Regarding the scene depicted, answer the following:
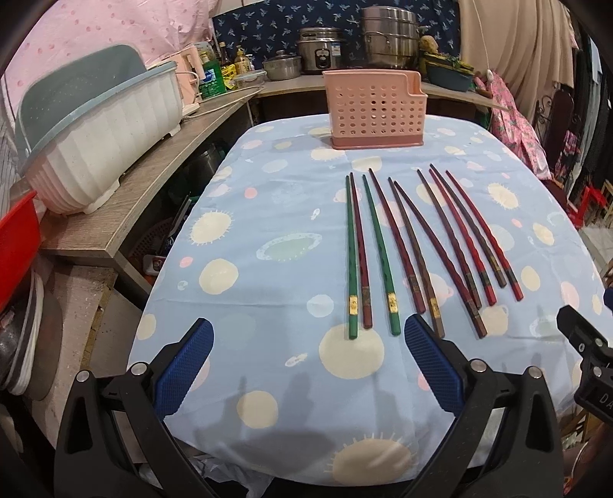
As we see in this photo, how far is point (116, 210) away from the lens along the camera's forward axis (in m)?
0.271

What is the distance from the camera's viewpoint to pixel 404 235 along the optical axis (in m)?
0.255

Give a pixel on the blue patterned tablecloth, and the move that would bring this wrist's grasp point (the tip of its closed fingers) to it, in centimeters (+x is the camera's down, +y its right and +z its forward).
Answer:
(268,268), offset (-1.3, -4.1, 12.0)

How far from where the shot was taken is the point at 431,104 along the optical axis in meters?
0.776

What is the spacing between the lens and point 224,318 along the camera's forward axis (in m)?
0.217

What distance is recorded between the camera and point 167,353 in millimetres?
76

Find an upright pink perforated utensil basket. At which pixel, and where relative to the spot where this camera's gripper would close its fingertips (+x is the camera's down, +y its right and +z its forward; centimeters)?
(377, 111), offset (-27.2, 12.3, 21.6)

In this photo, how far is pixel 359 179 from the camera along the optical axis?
333 millimetres

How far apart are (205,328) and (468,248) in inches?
10.69

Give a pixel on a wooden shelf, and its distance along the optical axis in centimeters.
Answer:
(153, 180), 30.6 centimeters

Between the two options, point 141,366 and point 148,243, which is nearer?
point 141,366

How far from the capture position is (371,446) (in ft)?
0.411

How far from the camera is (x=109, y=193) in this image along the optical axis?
30.9 centimetres

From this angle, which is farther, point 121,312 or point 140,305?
point 140,305

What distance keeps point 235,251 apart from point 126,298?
0.827ft

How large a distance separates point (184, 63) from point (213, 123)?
0.440 m

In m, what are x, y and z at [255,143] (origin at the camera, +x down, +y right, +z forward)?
(-0.232, -0.115, 0.477)

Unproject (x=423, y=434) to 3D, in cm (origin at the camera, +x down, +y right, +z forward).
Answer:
(14.3, 8.9, 12.3)

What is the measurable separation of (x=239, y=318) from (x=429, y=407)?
0.190m

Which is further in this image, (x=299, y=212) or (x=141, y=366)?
(x=299, y=212)
